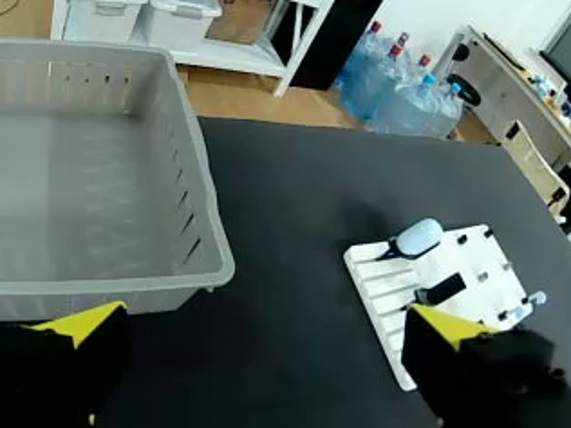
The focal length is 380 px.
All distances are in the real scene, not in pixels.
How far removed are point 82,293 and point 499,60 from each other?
276.2 cm

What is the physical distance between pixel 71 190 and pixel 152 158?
81 mm

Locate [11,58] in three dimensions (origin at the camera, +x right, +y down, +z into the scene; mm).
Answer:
(-250, -135, 259)

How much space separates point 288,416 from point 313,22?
167.9cm

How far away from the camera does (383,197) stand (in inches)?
18.59

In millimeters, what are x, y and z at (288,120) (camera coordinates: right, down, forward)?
(15, -456, 1814)

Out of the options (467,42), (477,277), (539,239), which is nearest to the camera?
(477,277)

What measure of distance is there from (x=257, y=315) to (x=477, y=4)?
2.893 meters

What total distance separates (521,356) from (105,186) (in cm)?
32.2

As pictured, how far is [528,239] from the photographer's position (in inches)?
23.60

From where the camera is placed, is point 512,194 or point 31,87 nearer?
point 31,87

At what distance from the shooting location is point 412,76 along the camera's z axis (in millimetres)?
1875

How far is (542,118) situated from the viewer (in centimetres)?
243.1

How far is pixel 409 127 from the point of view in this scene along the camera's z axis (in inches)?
73.15

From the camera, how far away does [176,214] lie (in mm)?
285

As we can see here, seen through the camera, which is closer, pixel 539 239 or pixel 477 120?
pixel 539 239

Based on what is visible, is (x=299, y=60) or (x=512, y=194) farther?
(x=299, y=60)

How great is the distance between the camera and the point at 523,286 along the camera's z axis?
1.635 ft

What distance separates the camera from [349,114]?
82.61 inches

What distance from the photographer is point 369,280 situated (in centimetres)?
36.5

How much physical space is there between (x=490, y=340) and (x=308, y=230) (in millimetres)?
299

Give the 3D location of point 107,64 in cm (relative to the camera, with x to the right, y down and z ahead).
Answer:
(-16.8, -13.9, 31.0)

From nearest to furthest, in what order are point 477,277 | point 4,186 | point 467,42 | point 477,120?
point 4,186 → point 477,277 → point 467,42 → point 477,120
